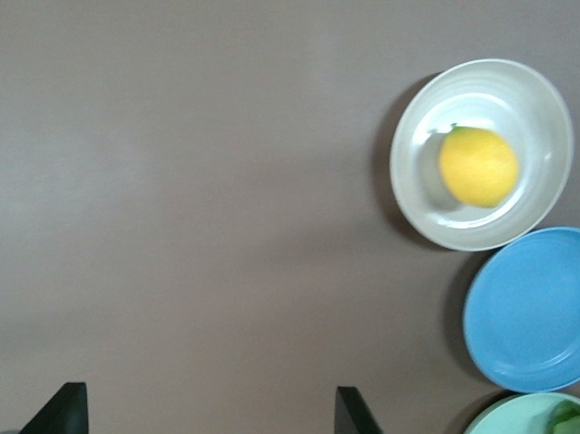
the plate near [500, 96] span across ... 20.1 centimetres
